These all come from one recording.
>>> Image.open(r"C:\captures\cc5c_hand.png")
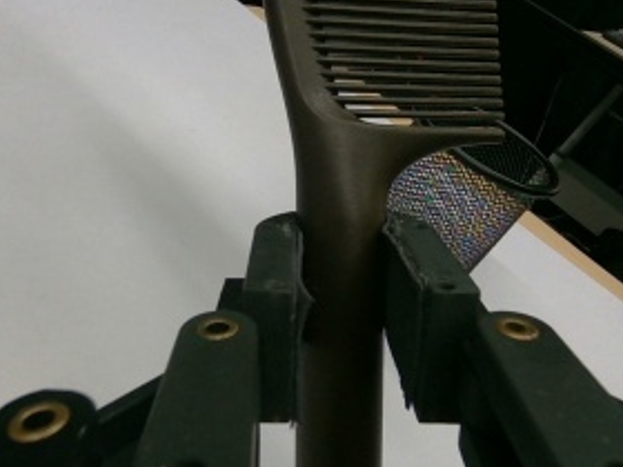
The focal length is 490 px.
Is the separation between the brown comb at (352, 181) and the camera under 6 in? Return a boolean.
True

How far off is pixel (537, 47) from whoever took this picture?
Approximately 65.9 in

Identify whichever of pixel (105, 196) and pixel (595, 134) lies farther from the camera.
Pixel (595, 134)

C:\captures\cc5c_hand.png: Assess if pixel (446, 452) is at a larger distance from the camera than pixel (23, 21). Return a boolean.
False

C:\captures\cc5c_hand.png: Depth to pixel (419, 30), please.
Approximately 3.6 in

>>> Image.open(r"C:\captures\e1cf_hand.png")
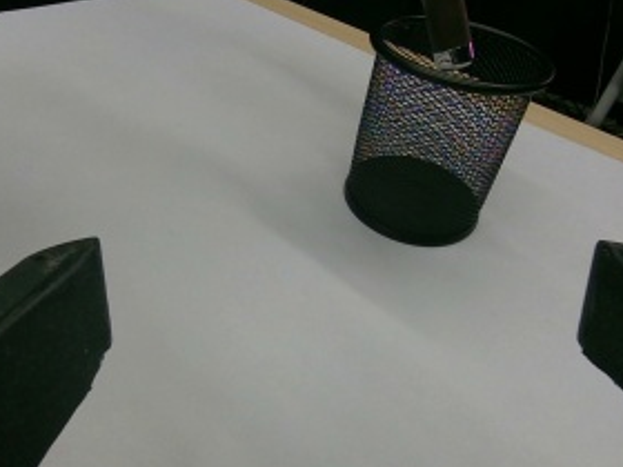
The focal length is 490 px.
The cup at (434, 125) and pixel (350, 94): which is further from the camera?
Pixel (350, 94)

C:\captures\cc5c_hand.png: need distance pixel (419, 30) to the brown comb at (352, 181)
Approximately 1.3 in

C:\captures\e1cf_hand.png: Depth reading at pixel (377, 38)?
Approximately 9.2 in

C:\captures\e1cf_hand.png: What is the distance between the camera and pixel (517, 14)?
Approximately 67.7 in

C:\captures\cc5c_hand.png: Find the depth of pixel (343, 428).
Approximately 3.4 in

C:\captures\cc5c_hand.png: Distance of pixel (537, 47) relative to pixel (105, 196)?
Approximately 70.4 in

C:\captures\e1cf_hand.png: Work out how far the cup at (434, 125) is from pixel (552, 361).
Approximately 4.8 in

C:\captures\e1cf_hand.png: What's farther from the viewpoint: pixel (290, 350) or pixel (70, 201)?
Pixel (70, 201)

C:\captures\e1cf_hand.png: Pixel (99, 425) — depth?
Approximately 6.9 in

